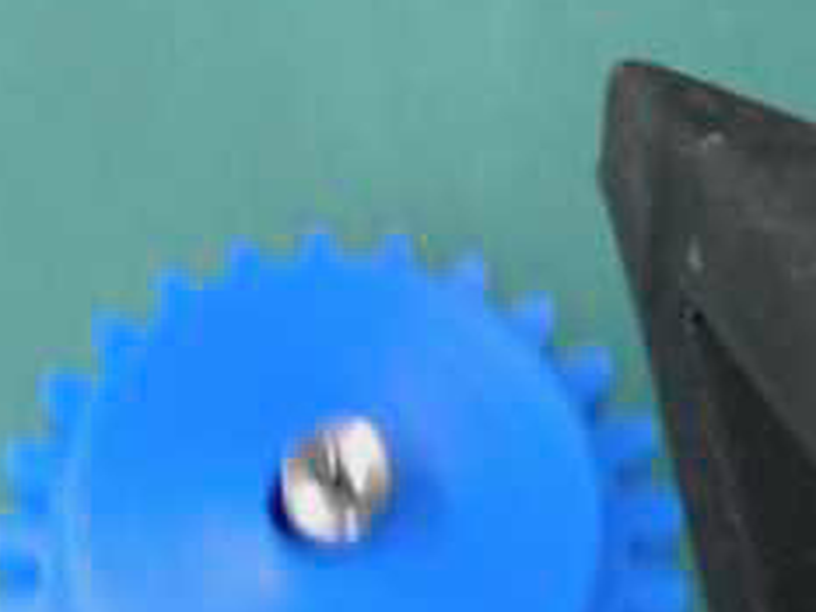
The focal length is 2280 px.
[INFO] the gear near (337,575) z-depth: 24 cm
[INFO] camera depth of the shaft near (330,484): 24 cm
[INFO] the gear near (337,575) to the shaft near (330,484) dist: 1 cm
